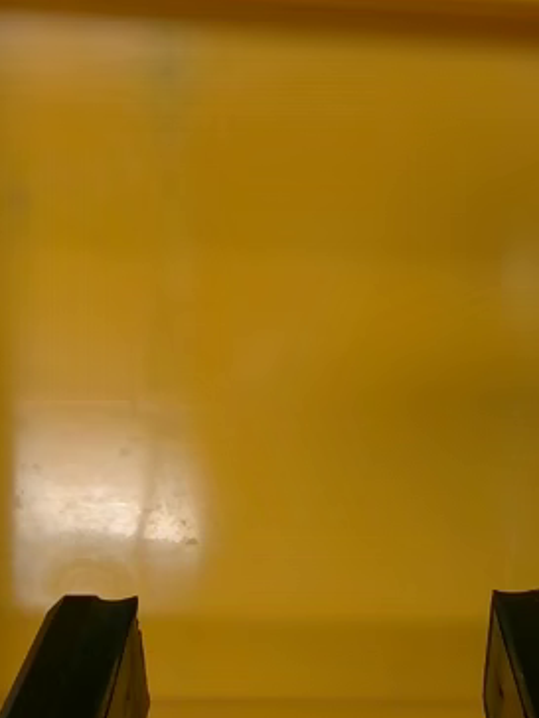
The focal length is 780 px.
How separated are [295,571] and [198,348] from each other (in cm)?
9.7

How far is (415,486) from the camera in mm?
284

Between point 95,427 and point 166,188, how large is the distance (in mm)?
89

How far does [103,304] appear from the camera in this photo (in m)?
0.257

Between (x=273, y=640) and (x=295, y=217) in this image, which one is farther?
(x=273, y=640)

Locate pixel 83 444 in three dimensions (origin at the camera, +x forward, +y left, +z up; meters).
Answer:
(0.280, 0.064, -0.029)

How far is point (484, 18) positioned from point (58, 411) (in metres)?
0.188

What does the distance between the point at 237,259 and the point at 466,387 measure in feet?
0.296

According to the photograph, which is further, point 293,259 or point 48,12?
point 293,259

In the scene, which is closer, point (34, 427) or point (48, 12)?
point (48, 12)

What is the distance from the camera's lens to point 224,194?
0.239 m

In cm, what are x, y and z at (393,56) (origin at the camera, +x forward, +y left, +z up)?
(21.9, -3.7, 8.9)

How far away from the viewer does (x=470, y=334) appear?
0.257 m

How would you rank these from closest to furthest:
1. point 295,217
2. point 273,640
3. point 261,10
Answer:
point 261,10
point 295,217
point 273,640

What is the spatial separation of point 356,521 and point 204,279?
107 mm

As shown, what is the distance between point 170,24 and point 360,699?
0.265 metres

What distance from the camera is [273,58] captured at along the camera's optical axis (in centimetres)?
22.0

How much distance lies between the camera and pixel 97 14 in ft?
0.711

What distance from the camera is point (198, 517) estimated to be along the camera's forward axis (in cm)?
29.2

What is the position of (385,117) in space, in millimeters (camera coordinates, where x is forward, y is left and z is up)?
(227, -35, 73)

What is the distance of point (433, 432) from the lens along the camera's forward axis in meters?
0.274

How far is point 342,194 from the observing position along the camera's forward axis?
0.238 m

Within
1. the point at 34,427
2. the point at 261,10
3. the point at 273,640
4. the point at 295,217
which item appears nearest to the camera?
the point at 261,10
